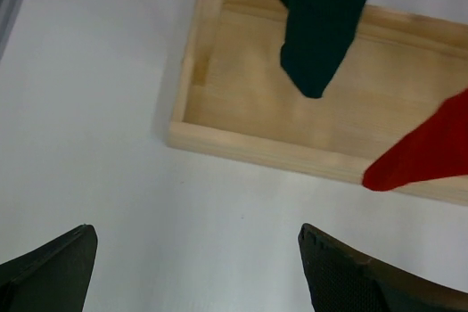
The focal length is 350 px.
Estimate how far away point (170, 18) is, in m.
0.494
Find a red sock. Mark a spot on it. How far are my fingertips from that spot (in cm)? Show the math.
Where the fingertips would meet: at (194, 233), depth: about 14.9 cm
Red sock: at (435, 151), depth: about 23.9 cm
Ahead = object depth - fingertip depth = 23.9 - 14.9 = 9.0 cm
Right of the fingertips: about 16.8 cm
Down from the fingertips: about -4.5 cm
Straight-line distance = sqrt(ahead^2 + right^2 + down^2) = sqrt(9.0^2 + 16.8^2 + (-4.5)^2) = 19.6 cm
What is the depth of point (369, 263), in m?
0.099
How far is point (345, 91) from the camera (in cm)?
48.0
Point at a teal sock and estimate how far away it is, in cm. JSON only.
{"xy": [324, 4], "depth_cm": 27.5}
